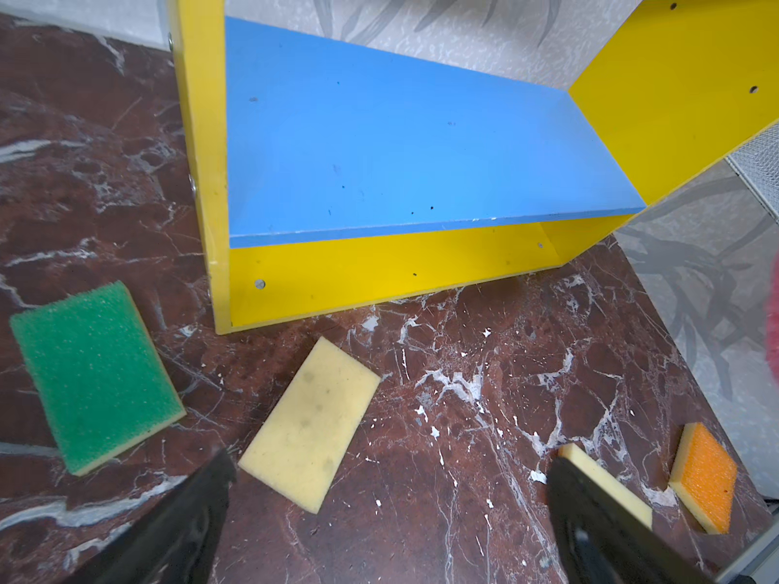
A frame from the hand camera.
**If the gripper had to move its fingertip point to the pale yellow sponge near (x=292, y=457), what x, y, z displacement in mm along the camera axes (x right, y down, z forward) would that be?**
-73, 72, 165

